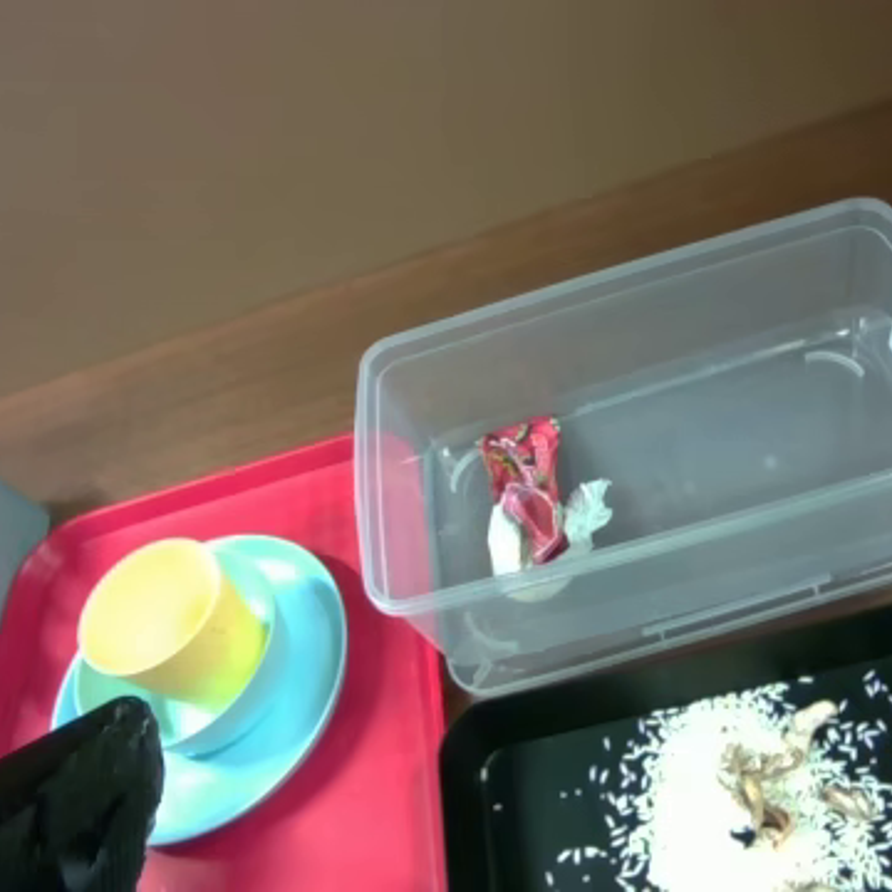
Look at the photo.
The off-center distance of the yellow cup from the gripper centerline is 192 millimeters left.
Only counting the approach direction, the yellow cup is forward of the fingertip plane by 258 millimeters.
